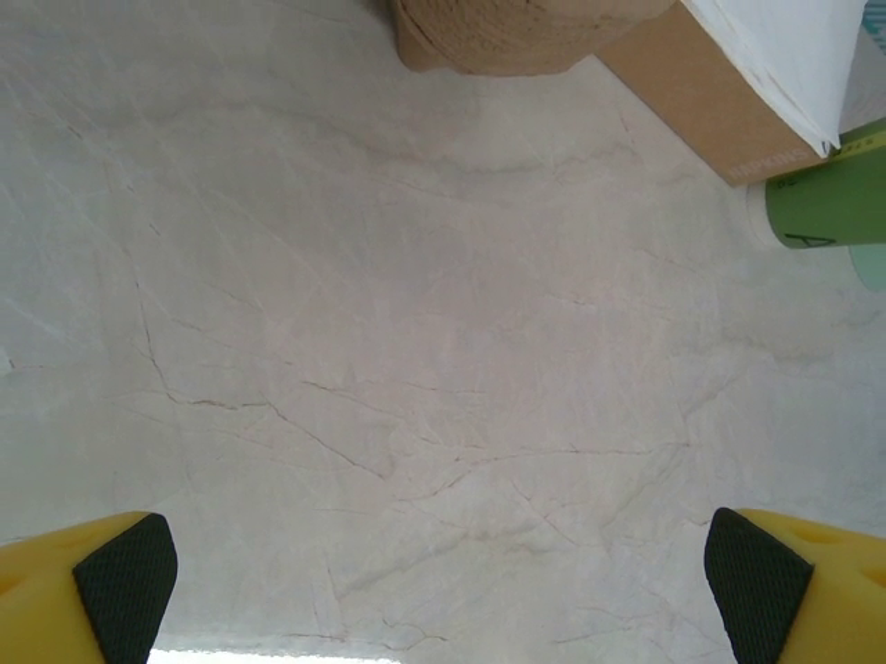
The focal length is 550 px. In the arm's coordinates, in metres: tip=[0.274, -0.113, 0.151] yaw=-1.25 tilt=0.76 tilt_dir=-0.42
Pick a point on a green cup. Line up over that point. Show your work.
Green cup: pixel (828, 204)
Spot straight below the gripper: (247, 450)
Gap right in the picture: about 0.337 m
Gap up in the picture: about 0.133 m
Picture right, in the arm's axes = (cos(yaw), sin(yaw)) = (cos(-1.25), sin(-1.25)) = (0.315, -0.949)
Picture up, in the arm's axes = (-sin(yaw), cos(yaw)) = (0.949, 0.315)
Move = gap right * picture right + gap up * picture up = 0.337 * (0.315, -0.949) + 0.133 * (0.949, 0.315) = (0.232, -0.278) m
Target = tip + move = (0.274, -0.113) + (0.232, -0.278) = (0.506, -0.391) m
Distance to move = sqrt(0.232^2 + (-0.278)^2) = 0.362 m
Lined up before the move (within 0.02 m)? 0.362 >= 0.02, so no
